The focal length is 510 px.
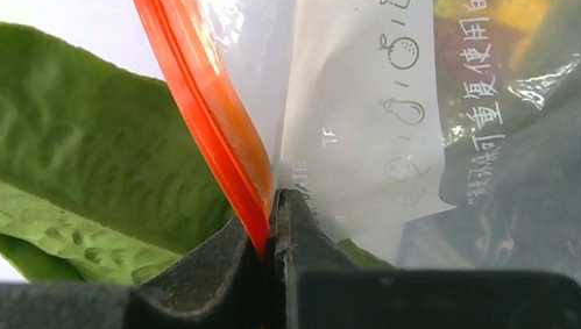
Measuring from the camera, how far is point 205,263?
92mm

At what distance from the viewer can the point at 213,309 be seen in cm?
6.6

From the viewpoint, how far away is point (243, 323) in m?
0.094

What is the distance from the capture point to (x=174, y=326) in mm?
47

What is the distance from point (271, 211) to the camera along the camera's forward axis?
0.125 m

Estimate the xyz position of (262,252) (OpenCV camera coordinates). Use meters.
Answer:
(-0.006, 0.020, 0.117)

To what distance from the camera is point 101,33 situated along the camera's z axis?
575 mm

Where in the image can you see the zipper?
(177, 55)

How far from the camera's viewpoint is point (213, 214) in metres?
0.181

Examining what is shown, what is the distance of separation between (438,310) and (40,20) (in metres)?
0.623

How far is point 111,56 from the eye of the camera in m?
0.585

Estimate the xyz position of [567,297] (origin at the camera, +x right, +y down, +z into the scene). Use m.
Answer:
(0.019, 0.009, 0.034)
